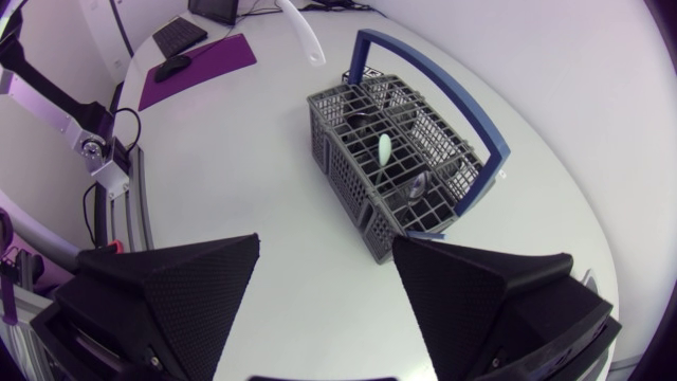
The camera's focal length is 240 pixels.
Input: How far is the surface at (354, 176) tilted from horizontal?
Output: 87°.
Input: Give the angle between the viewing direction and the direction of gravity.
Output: 29°.
